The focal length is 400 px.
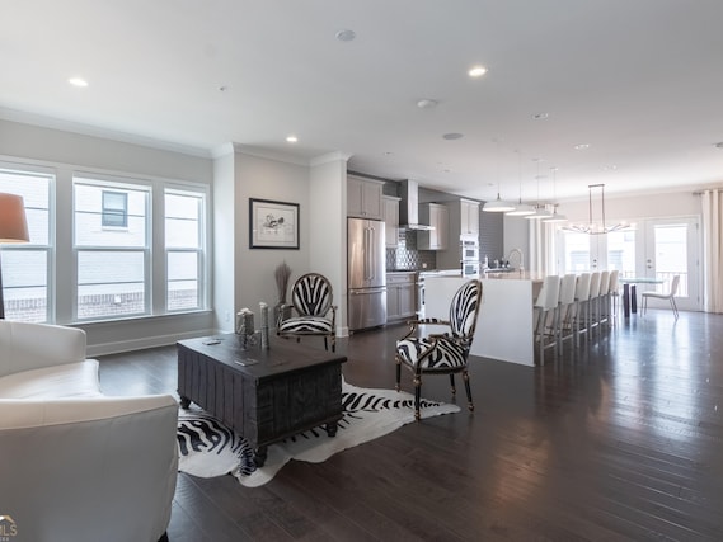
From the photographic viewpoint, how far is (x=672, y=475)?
2.27 m

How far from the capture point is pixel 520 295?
15.1 feet

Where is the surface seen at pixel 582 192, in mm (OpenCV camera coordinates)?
(5243, -1871, 9733)

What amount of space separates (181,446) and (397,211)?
20.0 feet

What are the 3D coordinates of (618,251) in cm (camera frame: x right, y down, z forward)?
(632, -47, 1014)

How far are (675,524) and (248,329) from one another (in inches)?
103

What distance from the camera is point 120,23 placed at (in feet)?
8.65

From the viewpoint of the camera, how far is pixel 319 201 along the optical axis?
6363 mm

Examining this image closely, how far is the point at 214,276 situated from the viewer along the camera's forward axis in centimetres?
593

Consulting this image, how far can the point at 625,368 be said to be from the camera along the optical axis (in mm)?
4458

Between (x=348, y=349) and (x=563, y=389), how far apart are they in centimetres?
259

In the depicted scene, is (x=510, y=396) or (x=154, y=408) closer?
(x=154, y=408)

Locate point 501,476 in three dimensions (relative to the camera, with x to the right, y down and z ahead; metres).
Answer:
(0.77, 1.14, 2.24)

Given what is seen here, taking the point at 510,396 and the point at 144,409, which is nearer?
the point at 144,409

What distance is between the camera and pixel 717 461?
244 centimetres

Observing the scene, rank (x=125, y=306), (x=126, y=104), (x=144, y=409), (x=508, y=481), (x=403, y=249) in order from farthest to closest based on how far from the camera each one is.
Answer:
(x=403, y=249), (x=125, y=306), (x=126, y=104), (x=508, y=481), (x=144, y=409)

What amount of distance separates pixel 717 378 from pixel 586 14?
369 cm

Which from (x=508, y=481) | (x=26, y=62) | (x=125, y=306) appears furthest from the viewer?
(x=125, y=306)

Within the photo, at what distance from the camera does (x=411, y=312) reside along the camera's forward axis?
805cm

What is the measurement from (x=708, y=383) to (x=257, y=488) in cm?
424

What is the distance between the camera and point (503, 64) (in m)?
3.29

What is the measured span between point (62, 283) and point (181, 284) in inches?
55.9
